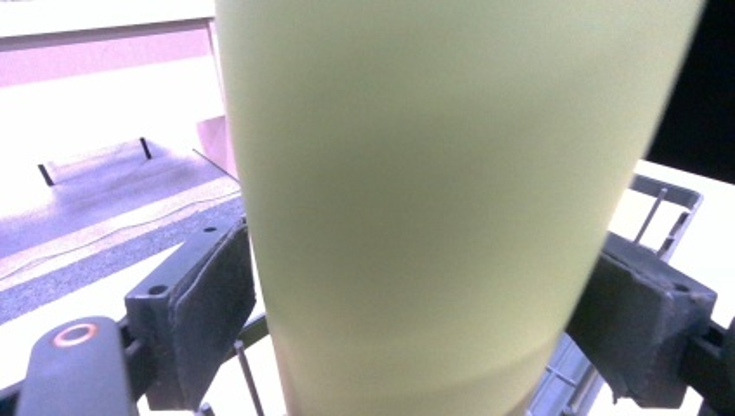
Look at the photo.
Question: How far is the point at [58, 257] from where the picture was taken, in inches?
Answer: That's 52.2 in.

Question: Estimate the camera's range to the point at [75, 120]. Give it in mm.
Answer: Approximately 1190 mm.

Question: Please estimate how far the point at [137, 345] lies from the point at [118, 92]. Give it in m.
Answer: Approximately 1.479 m.

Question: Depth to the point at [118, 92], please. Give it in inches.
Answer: Its depth is about 48.9 in.

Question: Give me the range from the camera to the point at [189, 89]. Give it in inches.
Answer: The camera is 54.8 in from the point at [189, 89].

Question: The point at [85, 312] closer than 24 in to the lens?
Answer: yes

